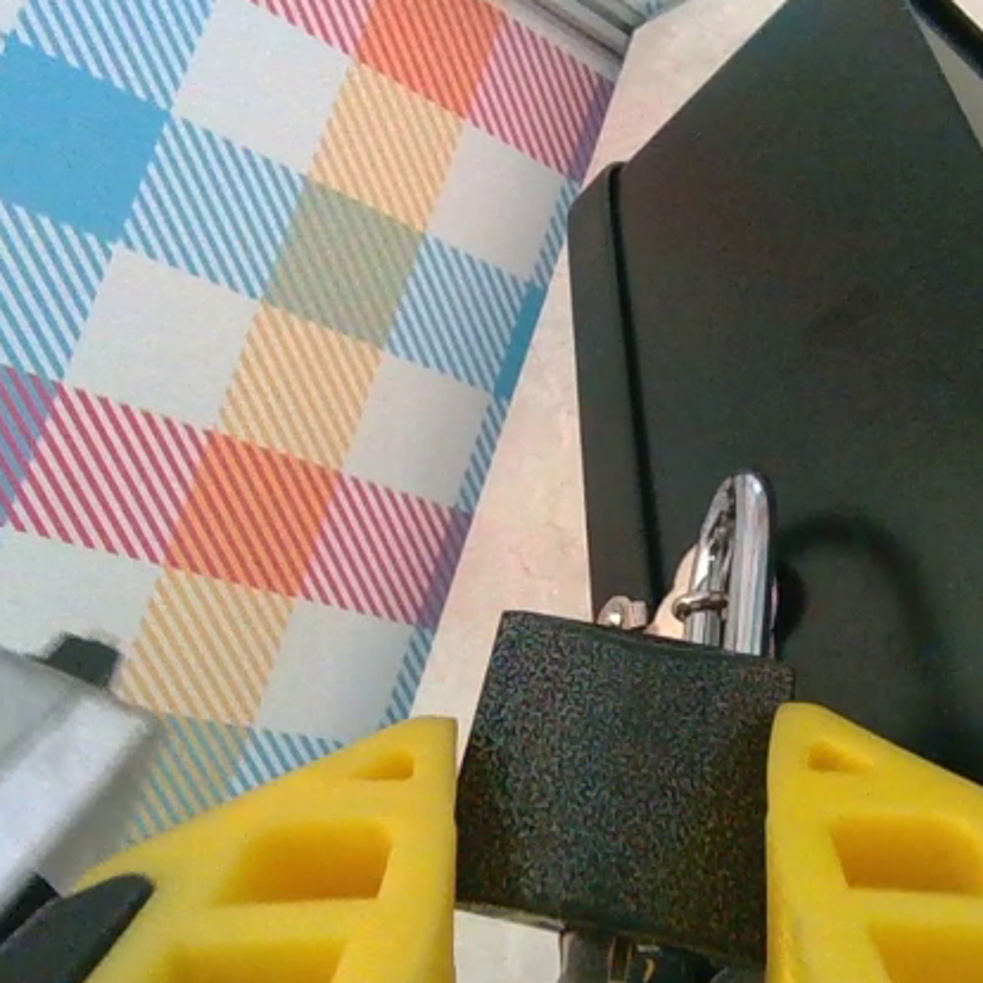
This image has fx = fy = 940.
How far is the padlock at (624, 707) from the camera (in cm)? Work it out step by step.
Real size ≈ 2.8 cm
Endpoints: (482, 692), (770, 723)
Size in pixels = √((770 - 482)² + (723 - 692)²) = 290 px
Distance from the camera = focal length · real size / size in pixels = 940 · 2.8 / 290 = 9.1 cm
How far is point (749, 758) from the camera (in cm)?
7.9
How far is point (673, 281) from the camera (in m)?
0.17
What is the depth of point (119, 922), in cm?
5.9
